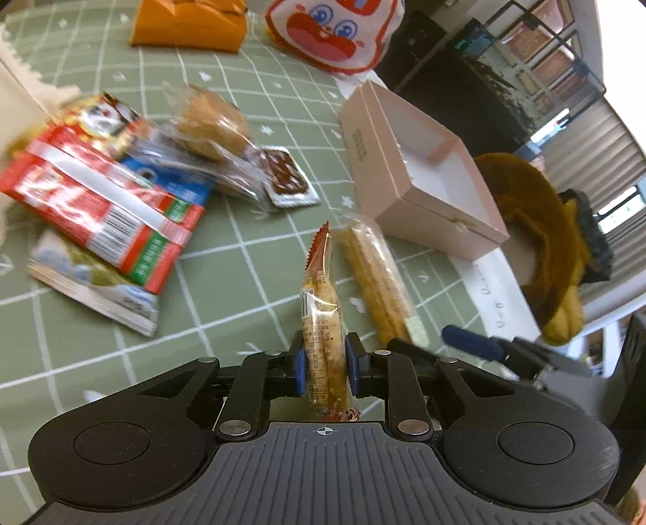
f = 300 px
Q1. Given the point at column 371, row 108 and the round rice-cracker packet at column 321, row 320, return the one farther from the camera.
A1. The point at column 371, row 108 is further away.

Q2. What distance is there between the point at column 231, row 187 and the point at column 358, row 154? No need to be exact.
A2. Around 168 mm.

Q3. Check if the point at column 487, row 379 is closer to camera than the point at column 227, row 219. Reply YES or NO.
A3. YES

